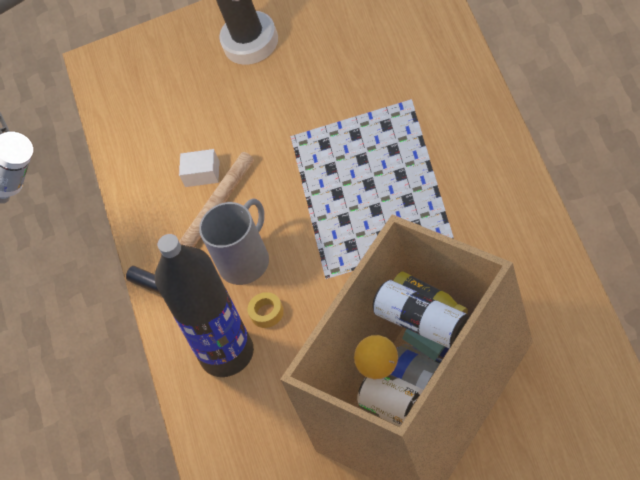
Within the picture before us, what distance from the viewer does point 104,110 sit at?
3.134m

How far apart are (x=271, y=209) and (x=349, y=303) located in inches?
16.21

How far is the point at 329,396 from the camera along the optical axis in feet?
8.067

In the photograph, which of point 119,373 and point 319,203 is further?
point 119,373

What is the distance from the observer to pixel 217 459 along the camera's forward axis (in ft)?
8.857

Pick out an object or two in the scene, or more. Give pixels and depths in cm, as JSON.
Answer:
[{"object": "jar", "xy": [388, 398], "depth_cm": 254.7}]

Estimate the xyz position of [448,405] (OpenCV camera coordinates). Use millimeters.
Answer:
(177, 228, 2497)

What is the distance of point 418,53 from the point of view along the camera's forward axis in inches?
119.90

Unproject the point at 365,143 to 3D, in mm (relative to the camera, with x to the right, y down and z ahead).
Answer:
(75, -158, 2965)

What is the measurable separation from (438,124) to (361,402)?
58.2 cm

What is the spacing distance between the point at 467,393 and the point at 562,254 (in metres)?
0.335

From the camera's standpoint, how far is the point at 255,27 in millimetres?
3082

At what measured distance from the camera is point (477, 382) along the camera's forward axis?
255.8cm

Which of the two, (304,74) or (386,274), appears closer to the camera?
(386,274)

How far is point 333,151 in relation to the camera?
297.1 cm

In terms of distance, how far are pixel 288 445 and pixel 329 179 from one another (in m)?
0.481

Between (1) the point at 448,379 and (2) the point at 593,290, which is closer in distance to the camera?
(1) the point at 448,379

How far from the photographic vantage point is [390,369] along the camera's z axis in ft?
8.332
